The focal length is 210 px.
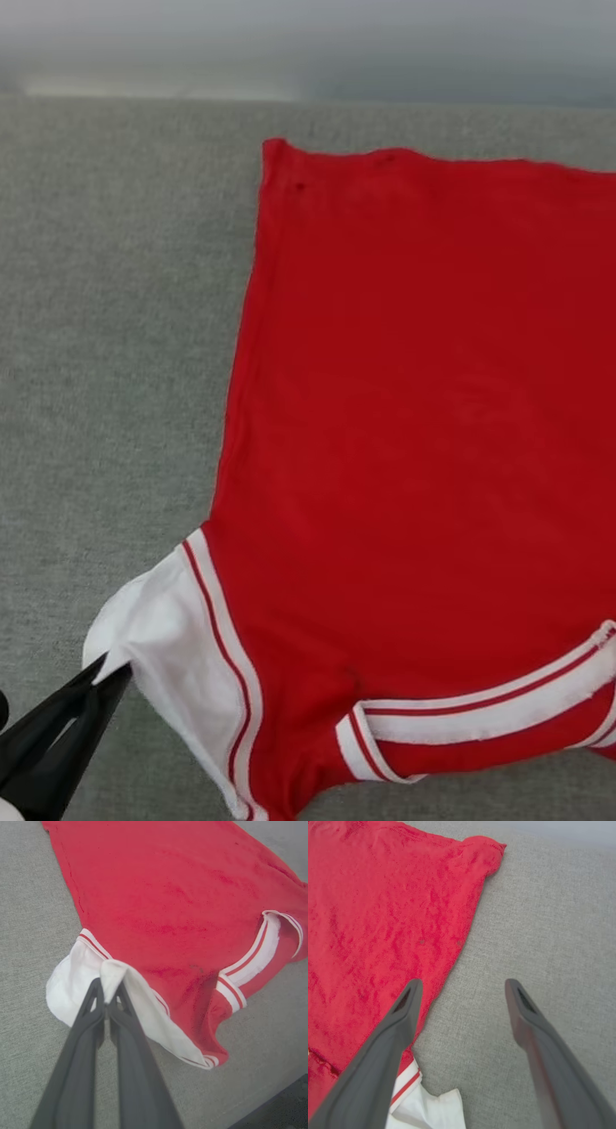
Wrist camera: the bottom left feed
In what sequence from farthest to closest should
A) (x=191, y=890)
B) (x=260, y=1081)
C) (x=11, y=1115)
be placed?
(x=191, y=890), (x=260, y=1081), (x=11, y=1115)

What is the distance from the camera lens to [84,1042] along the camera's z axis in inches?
2.61

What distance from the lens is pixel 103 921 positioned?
0.219 m

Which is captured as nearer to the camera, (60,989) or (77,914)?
(60,989)

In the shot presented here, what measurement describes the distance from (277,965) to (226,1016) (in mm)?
96

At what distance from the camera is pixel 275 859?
360 mm

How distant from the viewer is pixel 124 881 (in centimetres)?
25.4

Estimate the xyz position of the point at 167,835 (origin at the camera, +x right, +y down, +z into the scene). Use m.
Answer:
(0.021, -0.221, 0.328)

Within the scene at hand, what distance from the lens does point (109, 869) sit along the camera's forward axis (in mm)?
257

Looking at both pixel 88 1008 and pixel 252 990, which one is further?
pixel 252 990

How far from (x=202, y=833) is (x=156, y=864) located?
13.7 centimetres

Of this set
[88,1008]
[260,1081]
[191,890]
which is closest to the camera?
[88,1008]

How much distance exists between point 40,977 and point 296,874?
415 millimetres

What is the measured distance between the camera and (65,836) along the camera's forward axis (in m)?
0.275

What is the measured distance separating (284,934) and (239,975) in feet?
0.298

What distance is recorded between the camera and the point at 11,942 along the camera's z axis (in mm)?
181

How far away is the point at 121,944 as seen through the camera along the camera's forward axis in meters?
0.213

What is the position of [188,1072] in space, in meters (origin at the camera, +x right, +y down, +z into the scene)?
(0.028, 0.084, 0.188)

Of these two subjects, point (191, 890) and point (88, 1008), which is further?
point (191, 890)

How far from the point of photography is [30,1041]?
0.513ft

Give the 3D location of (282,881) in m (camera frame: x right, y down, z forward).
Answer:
(0.189, -0.139, 0.334)

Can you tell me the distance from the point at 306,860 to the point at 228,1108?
0.434 m

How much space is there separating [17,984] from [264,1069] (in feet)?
0.778
